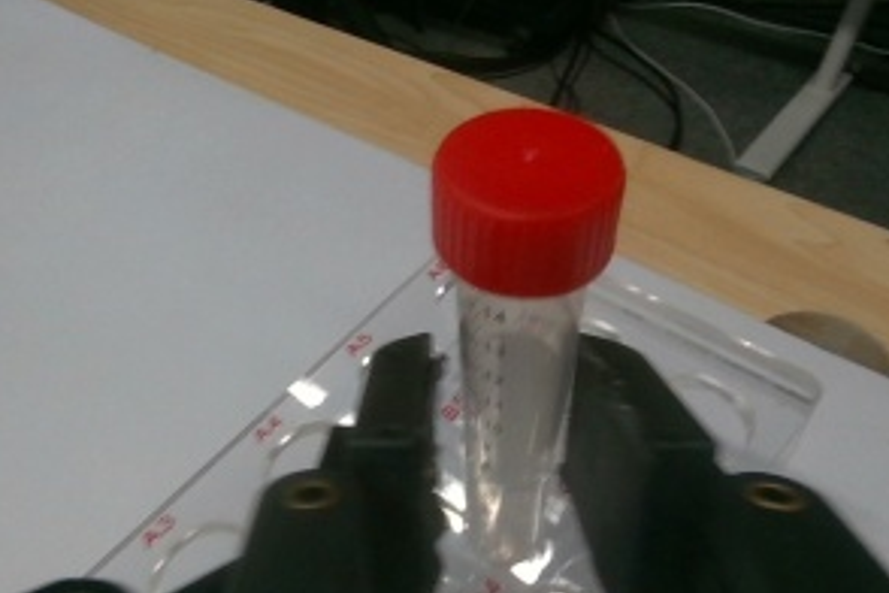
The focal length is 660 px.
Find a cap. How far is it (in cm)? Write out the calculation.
Location: (530, 170)
Edges: (433, 202), (618, 202)
Size in the image = 618 − 433 = 185 px
Physical size ≈ 1.5 cm
Depth = focal length × physical size / size in the image = 660 × 1.5 / 185 = 5.4 cm
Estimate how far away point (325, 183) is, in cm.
27.2
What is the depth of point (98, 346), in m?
0.223
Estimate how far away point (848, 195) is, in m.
1.192
